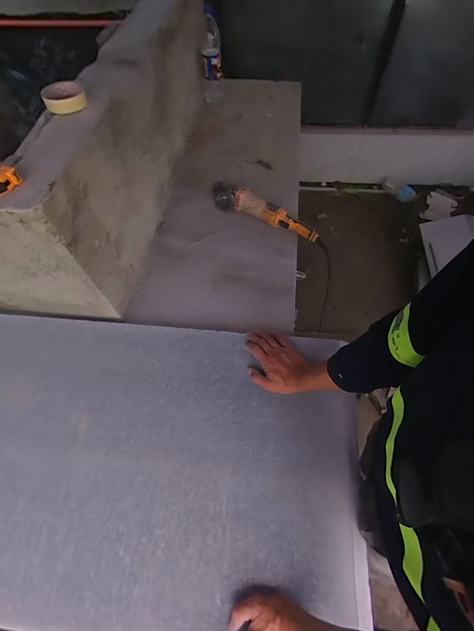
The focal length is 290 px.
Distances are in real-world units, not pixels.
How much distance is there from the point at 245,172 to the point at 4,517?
1.281 meters

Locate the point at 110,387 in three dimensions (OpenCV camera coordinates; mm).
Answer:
(-312, 178, 716)

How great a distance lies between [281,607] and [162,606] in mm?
209

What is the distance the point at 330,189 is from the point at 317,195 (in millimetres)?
151

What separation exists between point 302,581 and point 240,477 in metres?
0.196

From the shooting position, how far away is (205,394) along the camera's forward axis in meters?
0.687

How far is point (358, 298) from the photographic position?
1793 mm

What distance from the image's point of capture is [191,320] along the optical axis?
0.856m

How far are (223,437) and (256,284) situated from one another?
1.465ft

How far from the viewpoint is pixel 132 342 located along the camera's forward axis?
0.768 m

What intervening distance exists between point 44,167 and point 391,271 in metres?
1.895

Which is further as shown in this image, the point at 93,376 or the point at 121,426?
the point at 93,376

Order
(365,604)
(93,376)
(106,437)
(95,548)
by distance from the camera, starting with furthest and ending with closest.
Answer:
(93,376) > (106,437) > (95,548) > (365,604)

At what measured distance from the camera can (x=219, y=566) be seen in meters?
0.528

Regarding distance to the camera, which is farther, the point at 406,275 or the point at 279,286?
the point at 406,275

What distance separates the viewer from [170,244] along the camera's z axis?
0.974m

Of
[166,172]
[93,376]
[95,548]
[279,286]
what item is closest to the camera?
[95,548]

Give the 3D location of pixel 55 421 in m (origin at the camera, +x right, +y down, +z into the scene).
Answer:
(-0.430, 0.251, 0.689)

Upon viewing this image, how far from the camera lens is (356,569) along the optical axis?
1.715ft

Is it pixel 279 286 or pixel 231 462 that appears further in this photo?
pixel 279 286

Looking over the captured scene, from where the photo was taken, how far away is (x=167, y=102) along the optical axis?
1.033m

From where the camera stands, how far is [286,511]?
563 mm

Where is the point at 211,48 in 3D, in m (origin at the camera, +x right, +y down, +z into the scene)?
(-0.115, -1.219, 1.322)
